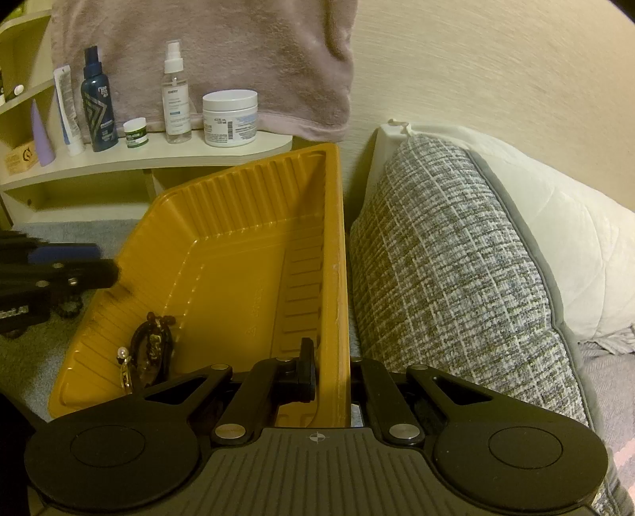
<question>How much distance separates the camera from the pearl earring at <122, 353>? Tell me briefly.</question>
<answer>Around 18.3 centimeters.</answer>
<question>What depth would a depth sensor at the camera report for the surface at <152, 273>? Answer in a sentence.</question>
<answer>The camera is 24.7 centimeters from the surface at <152, 273>.</answer>
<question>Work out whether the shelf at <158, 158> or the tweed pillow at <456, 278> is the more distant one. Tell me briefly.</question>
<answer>Farther: the shelf</answer>
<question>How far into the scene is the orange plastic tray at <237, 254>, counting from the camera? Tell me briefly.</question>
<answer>About 27.9 centimeters from the camera.</answer>
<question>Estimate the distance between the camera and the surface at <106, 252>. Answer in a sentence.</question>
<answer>That's 29.1 centimeters.</answer>
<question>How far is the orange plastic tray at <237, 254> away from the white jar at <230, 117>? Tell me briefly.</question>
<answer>About 14.3 centimeters apart.</answer>
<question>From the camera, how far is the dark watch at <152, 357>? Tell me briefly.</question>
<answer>19.4 centimeters or so.</answer>
